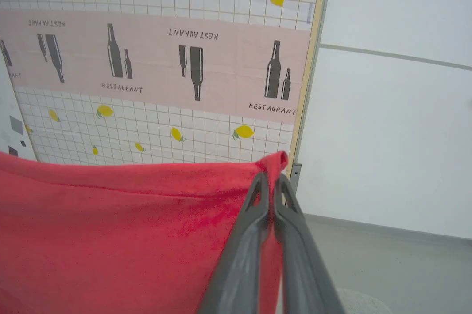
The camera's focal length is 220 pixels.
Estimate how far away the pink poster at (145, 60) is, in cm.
77.3
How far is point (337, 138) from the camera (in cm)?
97.2
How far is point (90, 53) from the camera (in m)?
0.791
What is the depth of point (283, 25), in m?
0.686
